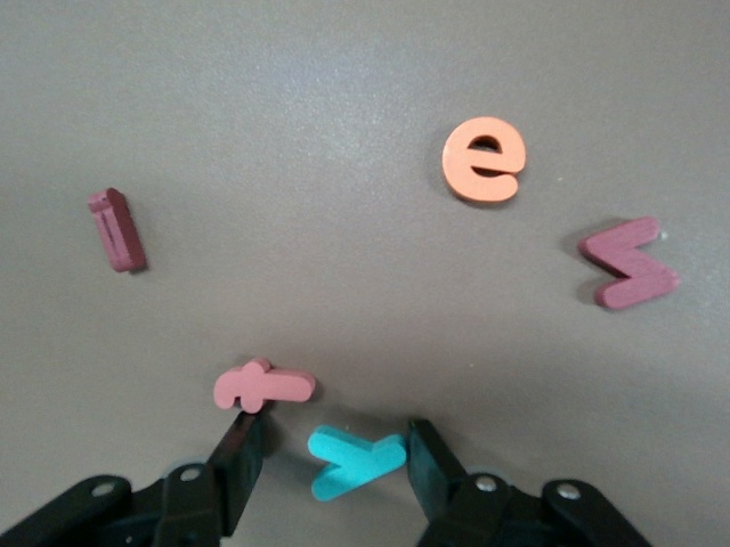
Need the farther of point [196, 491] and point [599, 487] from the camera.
Point [599, 487]
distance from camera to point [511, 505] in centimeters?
Around 10.7cm
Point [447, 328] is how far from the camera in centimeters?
Around 14.8cm
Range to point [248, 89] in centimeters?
Around 15.1cm
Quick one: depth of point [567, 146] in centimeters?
Around 14.1cm
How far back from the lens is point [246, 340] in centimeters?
Around 15.5cm
